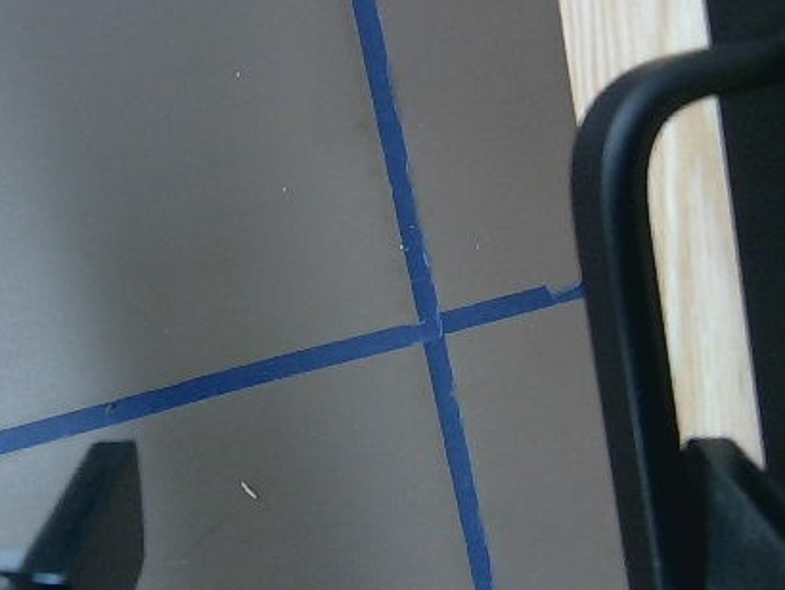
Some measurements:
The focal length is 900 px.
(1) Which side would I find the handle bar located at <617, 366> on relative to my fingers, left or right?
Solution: Right.
